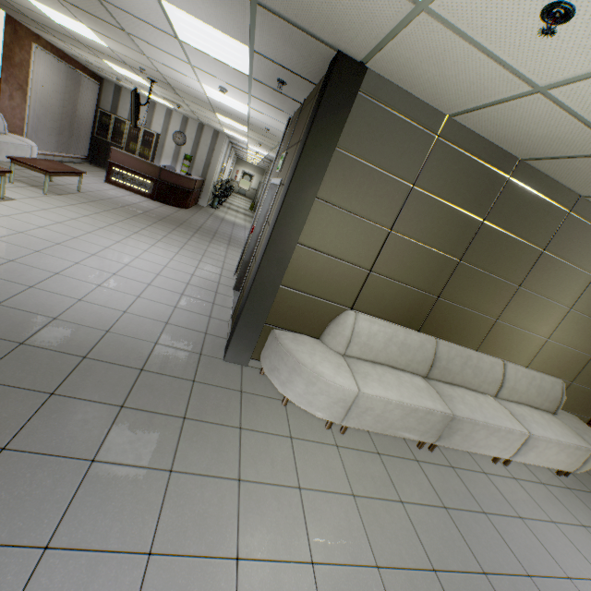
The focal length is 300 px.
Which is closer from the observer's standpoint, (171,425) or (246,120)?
(171,425)

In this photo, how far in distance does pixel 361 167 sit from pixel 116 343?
10.1 ft

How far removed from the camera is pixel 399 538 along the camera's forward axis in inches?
90.7

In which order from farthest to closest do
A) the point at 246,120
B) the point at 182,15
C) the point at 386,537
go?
the point at 246,120 → the point at 182,15 → the point at 386,537

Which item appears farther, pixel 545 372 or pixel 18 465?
pixel 545 372

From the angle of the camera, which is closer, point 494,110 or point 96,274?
point 494,110

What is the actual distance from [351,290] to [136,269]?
3.60 meters

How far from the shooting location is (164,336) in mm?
3504

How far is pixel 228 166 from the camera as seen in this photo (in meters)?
21.4

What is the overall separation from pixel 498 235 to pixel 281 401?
10.4 ft

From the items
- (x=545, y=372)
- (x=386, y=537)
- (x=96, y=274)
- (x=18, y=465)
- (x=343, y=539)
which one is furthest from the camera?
(x=545, y=372)

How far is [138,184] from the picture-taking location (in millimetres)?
10281

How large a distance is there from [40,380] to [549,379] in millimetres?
6165

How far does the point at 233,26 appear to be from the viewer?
2926 millimetres

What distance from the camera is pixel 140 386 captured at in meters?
2.68

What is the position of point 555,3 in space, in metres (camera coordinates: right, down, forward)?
(1.21, -1.36, 1.37)

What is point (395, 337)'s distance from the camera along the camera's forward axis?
360 centimetres

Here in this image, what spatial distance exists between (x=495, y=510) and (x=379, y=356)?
73.1 inches

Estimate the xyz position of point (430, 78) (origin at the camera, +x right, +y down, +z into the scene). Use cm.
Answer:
(109, -176, 238)

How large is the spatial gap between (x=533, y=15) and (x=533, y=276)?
317cm

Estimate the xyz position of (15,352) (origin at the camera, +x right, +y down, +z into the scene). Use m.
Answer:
(-2.36, 0.48, 2.49)

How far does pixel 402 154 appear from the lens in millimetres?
2979

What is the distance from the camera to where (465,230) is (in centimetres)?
340
